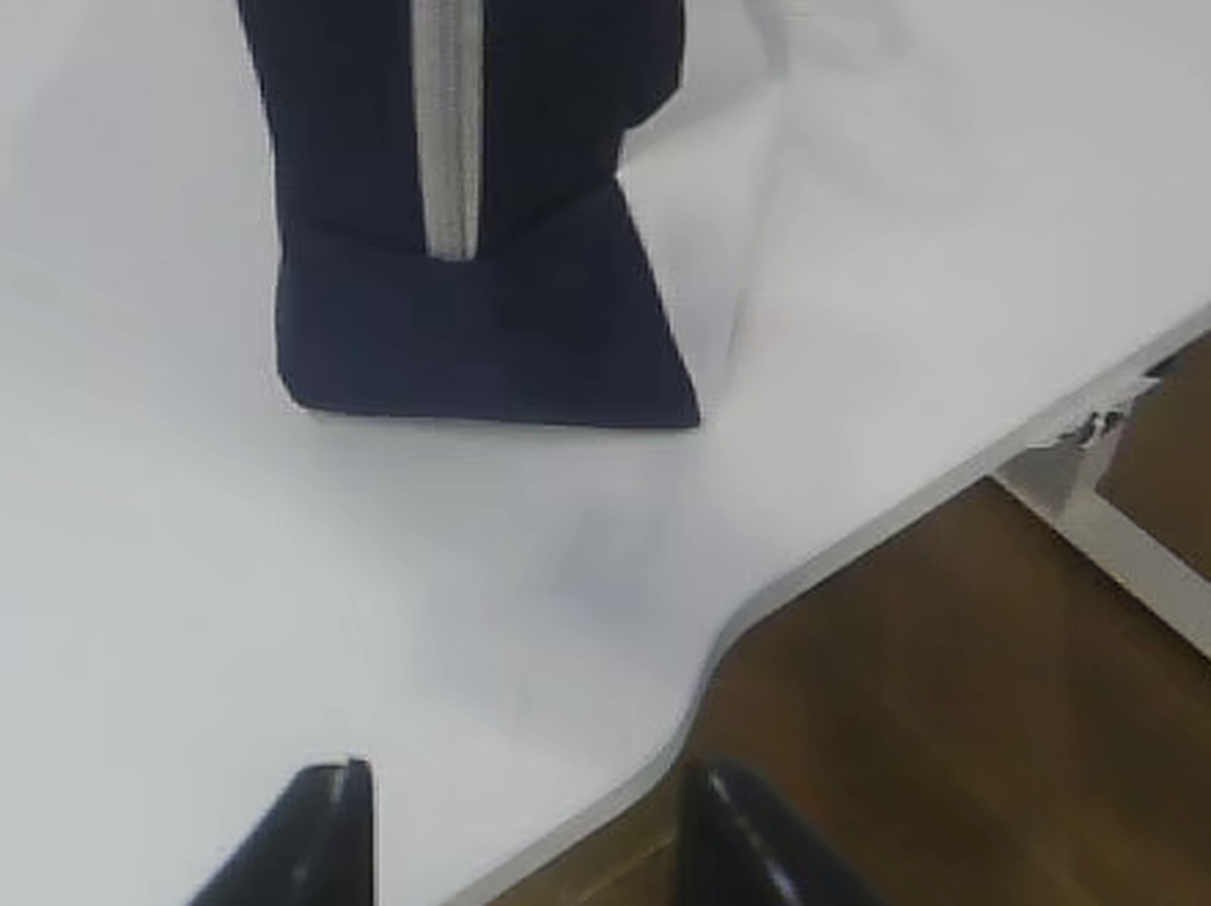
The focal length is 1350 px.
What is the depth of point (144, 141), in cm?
54.9
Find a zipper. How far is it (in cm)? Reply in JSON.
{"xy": [435, 67], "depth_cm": 32.2}
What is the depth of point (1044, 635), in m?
1.300
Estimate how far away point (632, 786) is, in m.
0.369
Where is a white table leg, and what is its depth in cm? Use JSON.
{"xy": [1058, 479], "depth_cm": 135.1}
